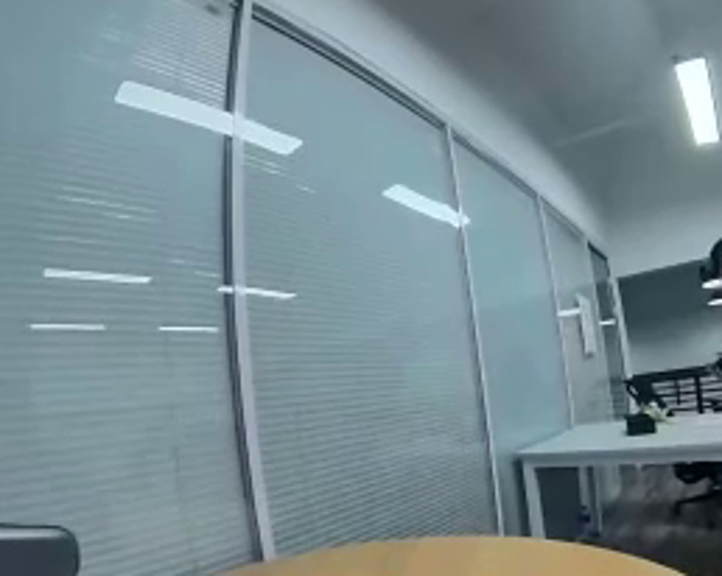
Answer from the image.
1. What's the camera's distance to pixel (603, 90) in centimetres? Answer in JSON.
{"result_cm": 319}
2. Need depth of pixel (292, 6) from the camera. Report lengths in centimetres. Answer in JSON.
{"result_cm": 149}
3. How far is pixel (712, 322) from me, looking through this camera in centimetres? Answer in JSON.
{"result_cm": 379}
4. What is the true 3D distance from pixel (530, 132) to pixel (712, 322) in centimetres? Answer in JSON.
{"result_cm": 318}
